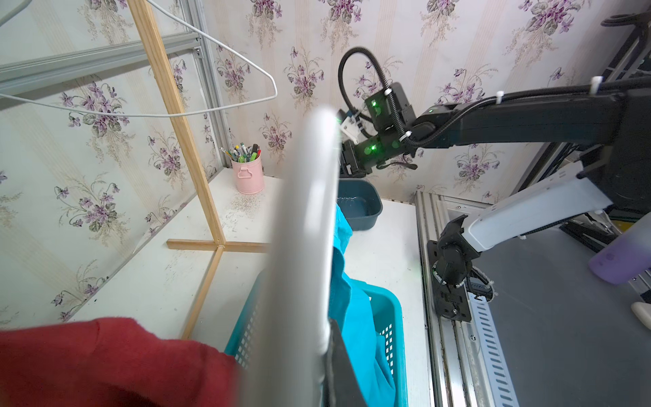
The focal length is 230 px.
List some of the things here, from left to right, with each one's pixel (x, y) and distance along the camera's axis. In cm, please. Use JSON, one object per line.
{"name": "wooden stand", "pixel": [144, 19], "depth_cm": 31.3}
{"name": "pink metal bucket", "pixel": [248, 176], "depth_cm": 71.3}
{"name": "turquoise plastic basket", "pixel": [386, 308], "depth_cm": 41.2}

